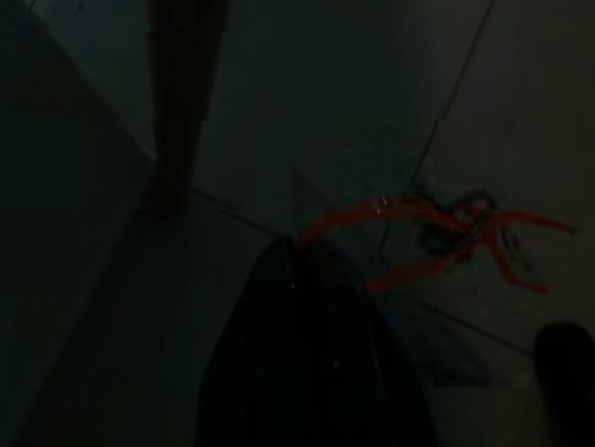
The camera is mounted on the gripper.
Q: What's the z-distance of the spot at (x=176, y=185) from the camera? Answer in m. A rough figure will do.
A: From where the picture was taken, the spot at (x=176, y=185) is about 0.58 metres away.
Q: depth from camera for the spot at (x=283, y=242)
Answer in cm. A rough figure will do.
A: The spot at (x=283, y=242) is at a depth of 11 centimetres.
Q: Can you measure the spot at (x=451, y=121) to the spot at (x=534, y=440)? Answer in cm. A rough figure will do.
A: Measured point to point, the spot at (x=451, y=121) and the spot at (x=534, y=440) are 37 centimetres apart.
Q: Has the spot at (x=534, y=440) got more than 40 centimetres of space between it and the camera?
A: yes
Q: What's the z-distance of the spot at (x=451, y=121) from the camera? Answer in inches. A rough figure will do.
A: The spot at (x=451, y=121) lies at roughly 27 inches from the camera.
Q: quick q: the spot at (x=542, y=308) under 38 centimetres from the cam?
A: no
